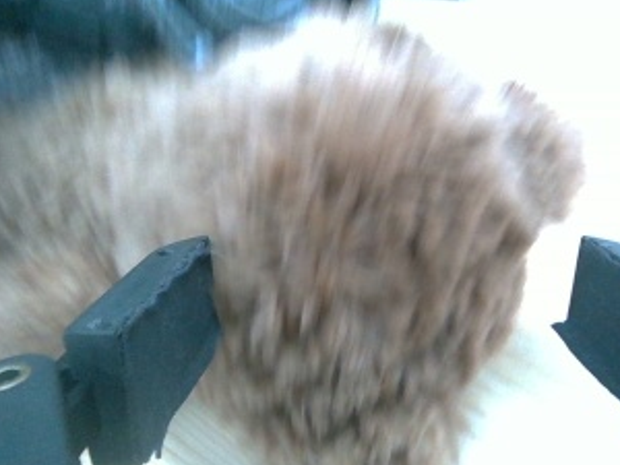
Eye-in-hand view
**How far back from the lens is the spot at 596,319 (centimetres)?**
Approximately 8.3 cm.

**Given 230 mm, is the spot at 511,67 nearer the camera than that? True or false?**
False.

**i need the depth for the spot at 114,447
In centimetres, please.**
Approximately 6.1 cm.

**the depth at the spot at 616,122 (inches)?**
Approximately 10.5 in.

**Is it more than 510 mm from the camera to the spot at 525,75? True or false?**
False.

